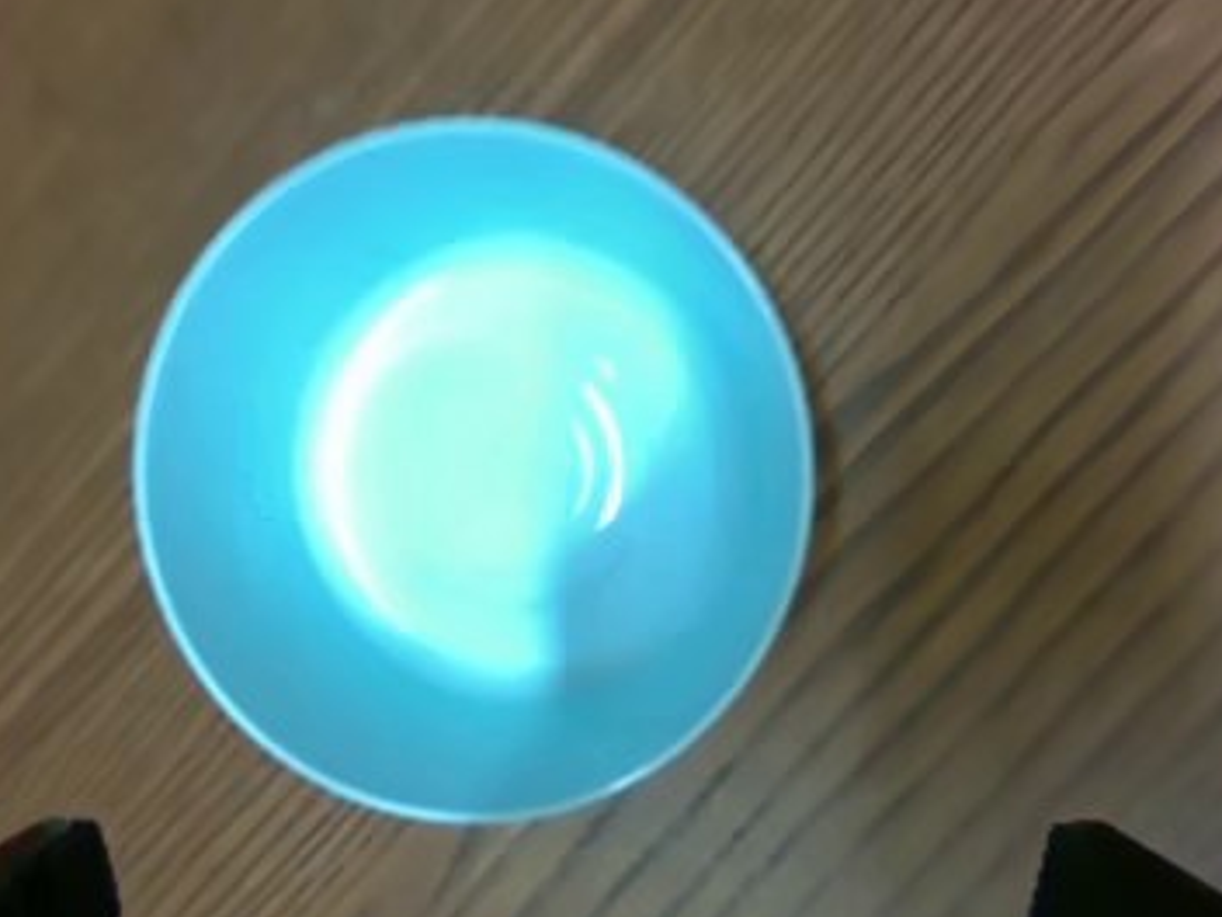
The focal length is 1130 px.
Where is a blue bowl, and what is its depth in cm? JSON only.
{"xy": [477, 425], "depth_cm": 23.7}
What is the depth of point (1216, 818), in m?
0.211
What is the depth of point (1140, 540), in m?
0.213
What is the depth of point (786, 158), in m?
0.225
